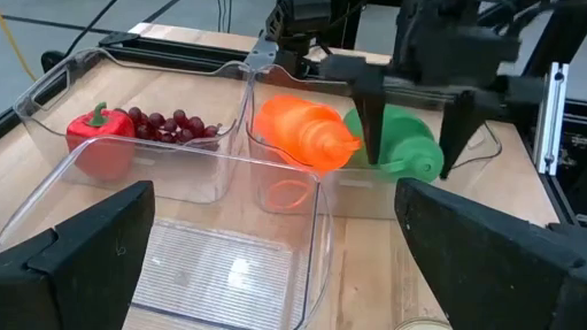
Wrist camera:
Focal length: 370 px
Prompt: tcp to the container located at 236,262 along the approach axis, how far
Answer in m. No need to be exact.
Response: Approx. 0.21 m.

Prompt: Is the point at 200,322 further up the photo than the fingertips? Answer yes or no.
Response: No.

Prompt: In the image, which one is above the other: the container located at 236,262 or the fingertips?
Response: The fingertips.

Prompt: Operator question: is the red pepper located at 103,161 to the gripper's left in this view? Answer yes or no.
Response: Yes.

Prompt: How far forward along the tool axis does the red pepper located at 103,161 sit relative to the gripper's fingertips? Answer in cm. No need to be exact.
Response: Approx. 28 cm.

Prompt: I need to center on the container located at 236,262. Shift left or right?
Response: Left.

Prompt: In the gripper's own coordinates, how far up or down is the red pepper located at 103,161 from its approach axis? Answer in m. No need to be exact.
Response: Down 0.12 m.

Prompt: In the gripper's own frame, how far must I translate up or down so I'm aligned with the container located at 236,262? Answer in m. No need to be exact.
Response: Down 0.20 m.

